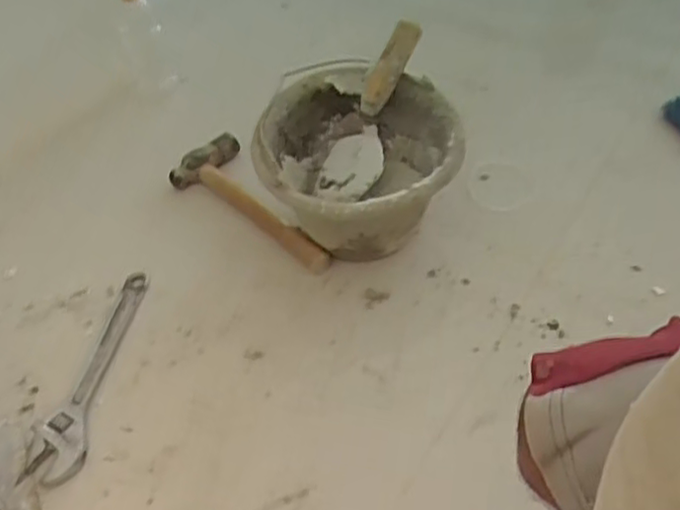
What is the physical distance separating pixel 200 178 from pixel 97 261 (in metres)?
0.19

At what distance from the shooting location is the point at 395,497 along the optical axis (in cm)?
73.1

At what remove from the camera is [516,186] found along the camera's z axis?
1032 mm

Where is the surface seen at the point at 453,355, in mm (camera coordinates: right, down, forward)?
(136, 120, 831)

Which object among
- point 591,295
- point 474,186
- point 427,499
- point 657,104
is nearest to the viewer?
point 427,499

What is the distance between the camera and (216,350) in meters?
0.87

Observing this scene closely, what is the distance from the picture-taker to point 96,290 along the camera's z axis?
924 millimetres

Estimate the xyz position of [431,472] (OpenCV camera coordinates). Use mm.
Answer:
(99, 234, 749)

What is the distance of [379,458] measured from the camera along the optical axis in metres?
0.76

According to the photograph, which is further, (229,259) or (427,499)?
(229,259)

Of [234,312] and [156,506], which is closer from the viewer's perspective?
[156,506]

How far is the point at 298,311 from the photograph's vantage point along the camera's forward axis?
2.913 ft

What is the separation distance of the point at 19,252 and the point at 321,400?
51.2 cm

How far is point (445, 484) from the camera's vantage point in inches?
29.12

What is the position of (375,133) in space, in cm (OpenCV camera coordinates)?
(4.7, -15.9, 91.2)

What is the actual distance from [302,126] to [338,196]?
10.7 centimetres

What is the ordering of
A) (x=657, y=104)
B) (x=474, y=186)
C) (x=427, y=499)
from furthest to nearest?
(x=657, y=104)
(x=474, y=186)
(x=427, y=499)

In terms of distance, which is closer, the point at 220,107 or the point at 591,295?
the point at 591,295

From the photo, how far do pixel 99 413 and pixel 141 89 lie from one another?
584 mm

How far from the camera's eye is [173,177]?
3.355 ft

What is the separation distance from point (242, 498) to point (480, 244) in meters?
0.45

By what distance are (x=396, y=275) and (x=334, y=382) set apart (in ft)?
0.55

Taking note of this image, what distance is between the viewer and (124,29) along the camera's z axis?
42.08 inches
